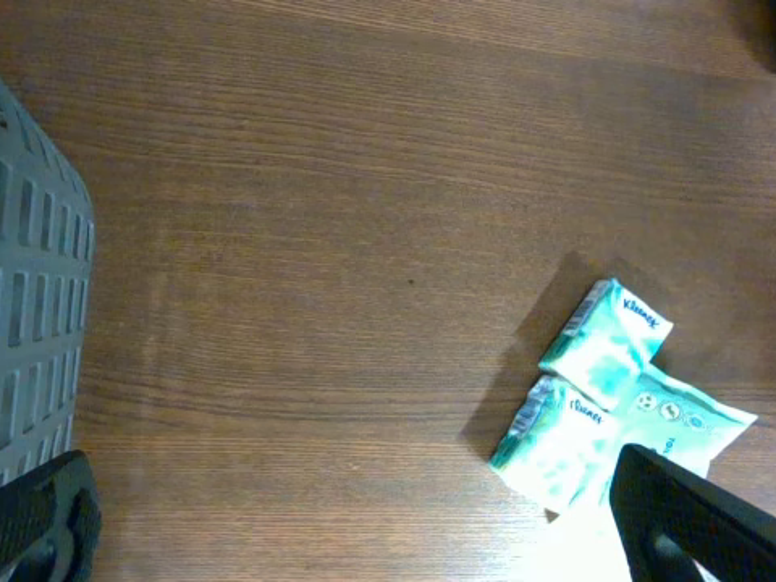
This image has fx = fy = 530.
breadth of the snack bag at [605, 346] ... 2 inches.
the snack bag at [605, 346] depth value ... 14 inches.
